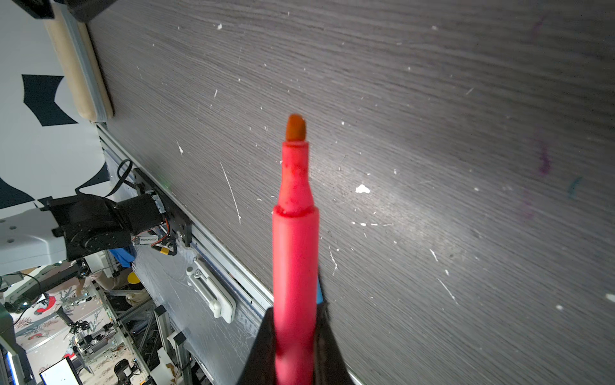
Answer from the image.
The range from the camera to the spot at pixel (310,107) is 17.3 centimeters.
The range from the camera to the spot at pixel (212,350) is 53.3 centimeters.
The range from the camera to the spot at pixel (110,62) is 37.9 centimeters.
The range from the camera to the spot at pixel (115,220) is 34.9 centimeters.
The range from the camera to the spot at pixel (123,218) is 36.7 centimeters.
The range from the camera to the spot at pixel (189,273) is 37.5 centimeters.
